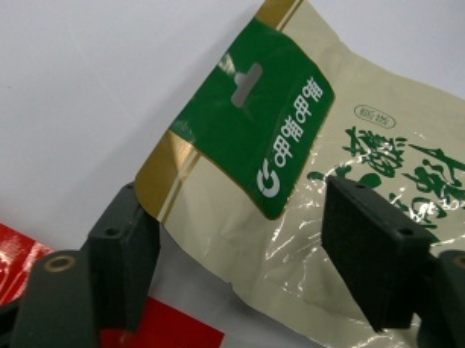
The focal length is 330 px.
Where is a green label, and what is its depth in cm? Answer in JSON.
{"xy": [249, 119], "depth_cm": 11.6}
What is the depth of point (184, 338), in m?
0.10
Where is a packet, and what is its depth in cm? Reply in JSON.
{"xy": [297, 116], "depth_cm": 13.1}
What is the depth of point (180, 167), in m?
0.10
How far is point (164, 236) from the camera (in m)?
0.11
